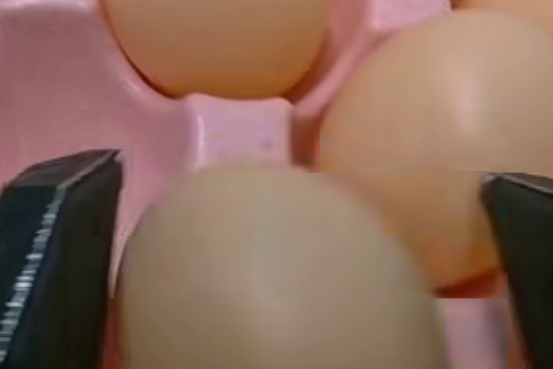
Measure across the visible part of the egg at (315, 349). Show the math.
Physical span ≈ 3.8 cm
Endpoints: (121, 368), (443, 337)
Span in the image = √((443 - 121)² + (368 - 337)²) = 323 px
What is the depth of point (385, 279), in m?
0.089
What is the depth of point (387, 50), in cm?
12.1
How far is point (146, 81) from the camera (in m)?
0.134
